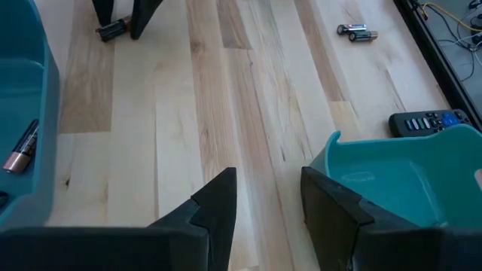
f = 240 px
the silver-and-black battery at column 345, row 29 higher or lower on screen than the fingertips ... Higher.
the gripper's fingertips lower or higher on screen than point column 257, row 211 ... Higher.
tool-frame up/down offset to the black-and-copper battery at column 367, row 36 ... Up: 7.1cm.
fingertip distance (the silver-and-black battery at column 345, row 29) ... 37.0cm.
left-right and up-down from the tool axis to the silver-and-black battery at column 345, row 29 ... Right: 15.0cm / up: 8.1cm.
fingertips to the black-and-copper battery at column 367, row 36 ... 38.9cm.
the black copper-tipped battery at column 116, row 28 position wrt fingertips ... Left: 16.4cm / up: 7.5cm / forward: 21.6cm.
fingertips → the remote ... 30.7cm.
